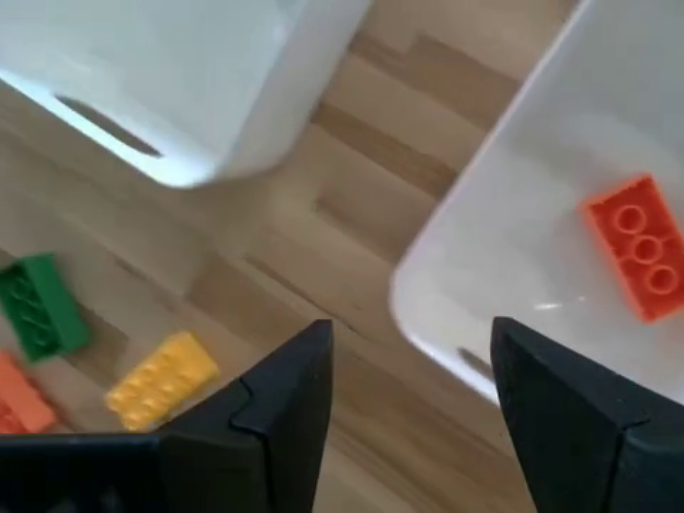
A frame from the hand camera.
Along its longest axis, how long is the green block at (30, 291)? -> 65mm.
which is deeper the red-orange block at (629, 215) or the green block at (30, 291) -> The green block.
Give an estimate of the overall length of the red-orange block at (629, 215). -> 64mm.
